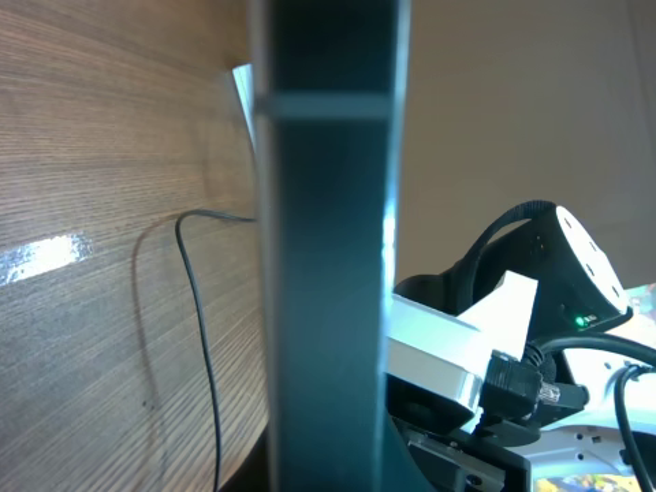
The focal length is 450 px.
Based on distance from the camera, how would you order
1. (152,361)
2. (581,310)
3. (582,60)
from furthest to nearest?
(582,60), (152,361), (581,310)

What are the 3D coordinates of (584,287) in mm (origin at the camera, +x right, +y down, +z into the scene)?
(107, 17, 183)

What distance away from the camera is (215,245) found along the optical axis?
449 millimetres

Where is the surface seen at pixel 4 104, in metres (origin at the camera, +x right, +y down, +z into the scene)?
(-0.188, -0.082, 0.258)

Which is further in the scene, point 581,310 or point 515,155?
point 515,155

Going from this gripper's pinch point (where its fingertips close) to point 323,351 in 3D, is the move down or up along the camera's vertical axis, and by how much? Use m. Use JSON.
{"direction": "up", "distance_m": 0.020}

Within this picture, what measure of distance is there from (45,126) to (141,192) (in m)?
0.087

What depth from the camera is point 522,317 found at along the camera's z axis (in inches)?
5.03

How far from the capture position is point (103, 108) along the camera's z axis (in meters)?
0.336

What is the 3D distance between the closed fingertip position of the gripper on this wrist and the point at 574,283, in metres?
0.137

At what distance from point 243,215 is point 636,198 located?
81.2 cm

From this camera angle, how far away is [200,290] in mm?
407

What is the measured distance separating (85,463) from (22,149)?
18.8 cm

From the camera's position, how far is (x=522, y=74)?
2.792 feet

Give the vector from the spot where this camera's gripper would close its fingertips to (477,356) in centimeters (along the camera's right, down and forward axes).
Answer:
(3.8, -0.5, 1.9)

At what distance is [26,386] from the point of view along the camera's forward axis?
0.233 m

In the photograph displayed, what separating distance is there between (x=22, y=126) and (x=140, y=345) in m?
0.160

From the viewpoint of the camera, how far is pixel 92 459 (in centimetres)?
26.0

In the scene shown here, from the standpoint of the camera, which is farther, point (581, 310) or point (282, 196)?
point (581, 310)

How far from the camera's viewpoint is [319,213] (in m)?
0.054

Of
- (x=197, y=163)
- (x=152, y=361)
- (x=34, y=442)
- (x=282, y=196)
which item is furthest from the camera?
(x=197, y=163)

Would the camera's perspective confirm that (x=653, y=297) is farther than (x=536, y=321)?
Yes

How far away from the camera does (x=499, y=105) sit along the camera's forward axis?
868 millimetres

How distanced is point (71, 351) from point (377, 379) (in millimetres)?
263

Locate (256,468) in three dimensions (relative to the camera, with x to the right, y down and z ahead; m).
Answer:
(-0.011, 0.033, 0.065)

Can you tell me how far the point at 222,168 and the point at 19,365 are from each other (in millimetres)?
311

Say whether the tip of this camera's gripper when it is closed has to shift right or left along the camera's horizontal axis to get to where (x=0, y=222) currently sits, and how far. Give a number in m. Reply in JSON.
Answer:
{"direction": "left", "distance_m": 0.177}
